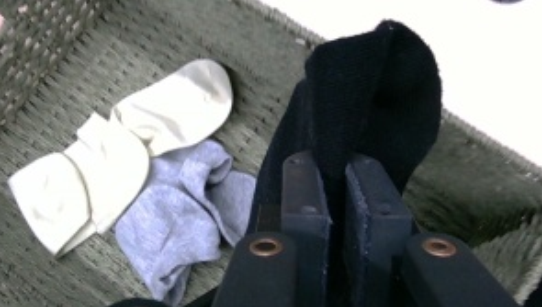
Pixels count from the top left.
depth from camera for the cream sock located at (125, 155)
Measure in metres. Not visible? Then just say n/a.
0.321 metres.
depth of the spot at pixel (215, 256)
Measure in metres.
0.298 metres.
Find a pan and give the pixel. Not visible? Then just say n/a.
n/a
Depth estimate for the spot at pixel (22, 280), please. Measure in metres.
0.334 metres.
